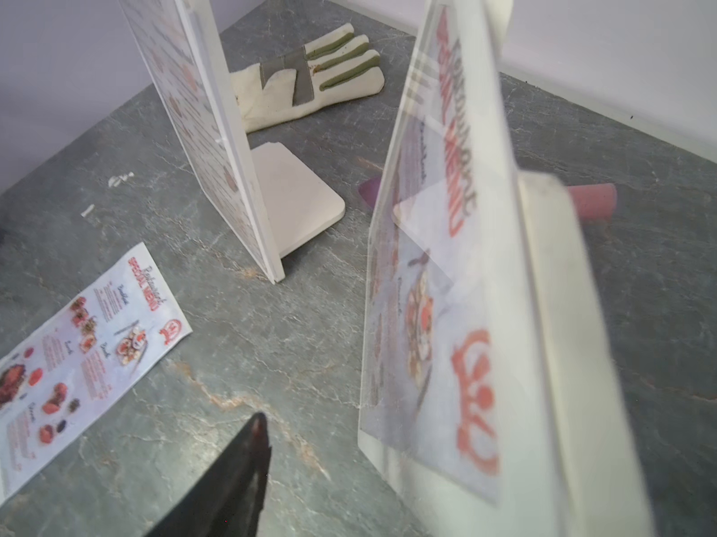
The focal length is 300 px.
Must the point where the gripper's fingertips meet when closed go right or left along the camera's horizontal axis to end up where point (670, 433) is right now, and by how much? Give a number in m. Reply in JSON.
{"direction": "right", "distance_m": 0.201}

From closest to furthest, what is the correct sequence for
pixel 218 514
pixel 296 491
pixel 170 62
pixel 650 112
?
pixel 218 514, pixel 170 62, pixel 296 491, pixel 650 112

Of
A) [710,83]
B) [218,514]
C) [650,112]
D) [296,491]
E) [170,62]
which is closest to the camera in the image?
[218,514]

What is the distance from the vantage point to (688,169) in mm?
265

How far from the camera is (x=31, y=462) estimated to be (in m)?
0.27

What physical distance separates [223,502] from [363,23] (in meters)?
0.54

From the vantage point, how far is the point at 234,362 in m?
0.27

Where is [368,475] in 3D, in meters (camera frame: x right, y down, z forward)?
(0.007, 0.137, 0.218)

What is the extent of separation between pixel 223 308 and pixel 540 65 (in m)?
0.41

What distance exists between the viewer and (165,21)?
0.500ft

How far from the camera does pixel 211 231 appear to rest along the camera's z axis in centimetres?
33.5

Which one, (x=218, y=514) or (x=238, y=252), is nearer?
(x=218, y=514)

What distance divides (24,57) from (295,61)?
14.84 inches

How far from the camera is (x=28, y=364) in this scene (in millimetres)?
309

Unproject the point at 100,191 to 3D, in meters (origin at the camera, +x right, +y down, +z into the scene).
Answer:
(-0.350, -0.098, 0.400)

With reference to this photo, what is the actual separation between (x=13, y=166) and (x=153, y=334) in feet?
1.41

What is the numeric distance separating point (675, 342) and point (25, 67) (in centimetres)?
79.0

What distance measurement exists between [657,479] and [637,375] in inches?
2.28

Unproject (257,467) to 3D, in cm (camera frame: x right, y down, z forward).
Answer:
(-2.8, 5.1, 8.4)

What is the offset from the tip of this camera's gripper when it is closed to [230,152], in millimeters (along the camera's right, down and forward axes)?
(-77, -114, 84)

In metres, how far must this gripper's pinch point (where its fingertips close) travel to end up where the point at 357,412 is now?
0.15

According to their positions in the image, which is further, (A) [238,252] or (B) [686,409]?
(A) [238,252]

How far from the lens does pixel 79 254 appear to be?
1.181 feet

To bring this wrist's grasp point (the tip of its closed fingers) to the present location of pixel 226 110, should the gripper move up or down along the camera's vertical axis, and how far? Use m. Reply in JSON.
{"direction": "up", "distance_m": 0.128}

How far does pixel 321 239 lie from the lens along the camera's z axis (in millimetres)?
304

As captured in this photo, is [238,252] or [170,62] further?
[238,252]

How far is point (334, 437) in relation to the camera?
0.759ft
